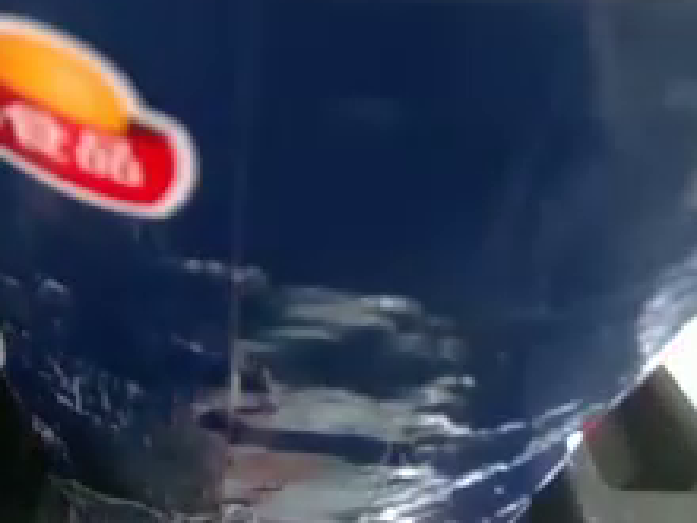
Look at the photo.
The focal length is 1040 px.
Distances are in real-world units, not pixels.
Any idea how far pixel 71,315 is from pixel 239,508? Roughly 24 millimetres.
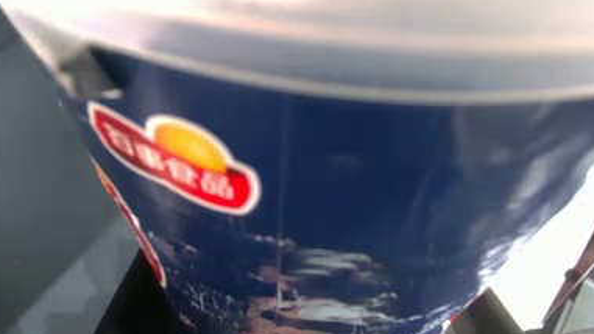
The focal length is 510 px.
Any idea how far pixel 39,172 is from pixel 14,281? Roughly 69 millimetres.
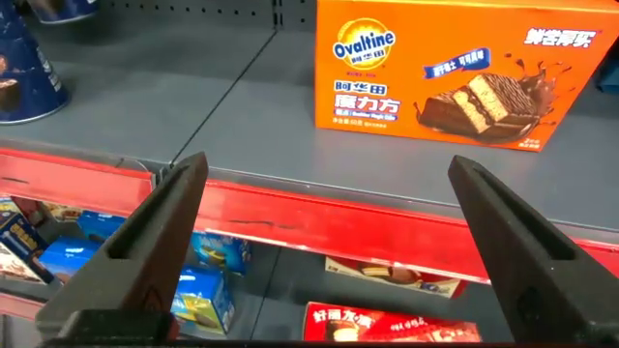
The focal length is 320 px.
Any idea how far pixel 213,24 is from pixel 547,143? Roughly 425 millimetres.
